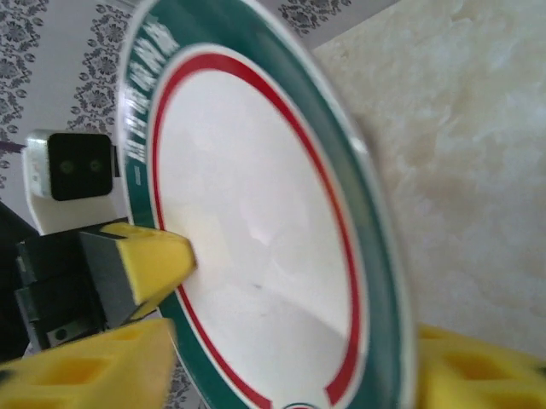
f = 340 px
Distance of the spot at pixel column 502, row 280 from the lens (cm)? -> About 24.1 cm.
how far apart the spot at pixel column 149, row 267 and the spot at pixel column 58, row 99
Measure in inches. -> Best guess: 21.3 in.
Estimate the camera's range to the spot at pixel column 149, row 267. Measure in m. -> 0.167 m, roughly.
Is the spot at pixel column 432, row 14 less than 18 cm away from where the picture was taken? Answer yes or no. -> no
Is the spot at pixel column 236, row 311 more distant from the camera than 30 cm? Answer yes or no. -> no
